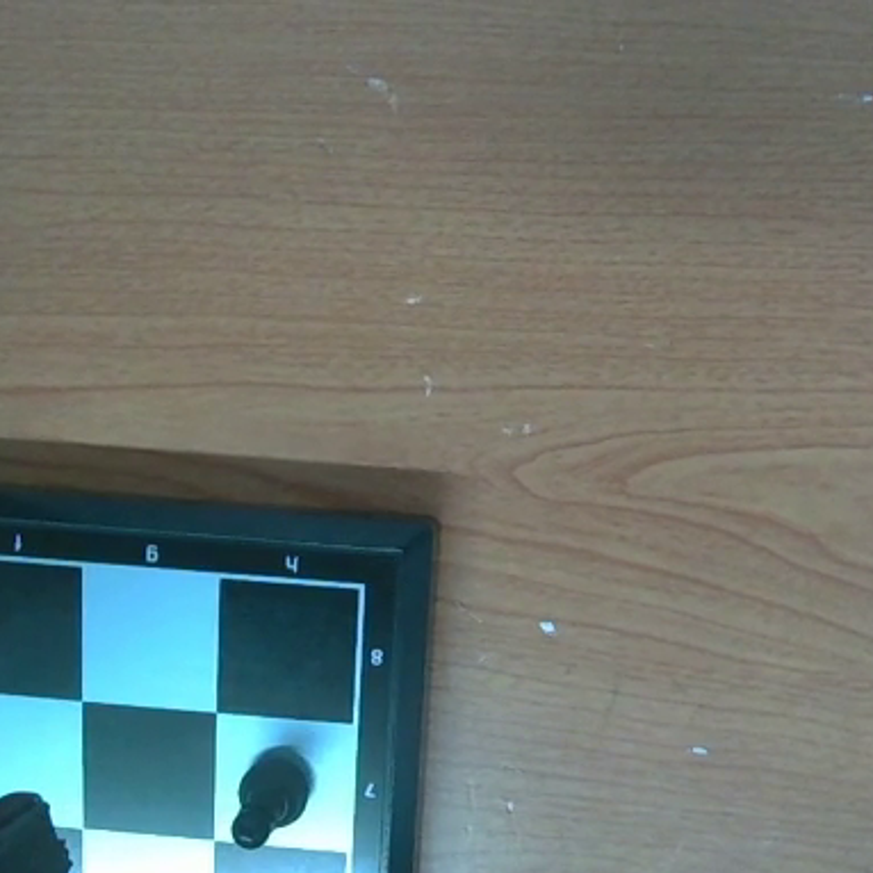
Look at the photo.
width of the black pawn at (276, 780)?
1.5 centimetres
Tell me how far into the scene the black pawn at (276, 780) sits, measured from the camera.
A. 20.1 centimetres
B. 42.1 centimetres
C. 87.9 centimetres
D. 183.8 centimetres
A
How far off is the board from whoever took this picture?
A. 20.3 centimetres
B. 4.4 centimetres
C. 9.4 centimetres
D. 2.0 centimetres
A
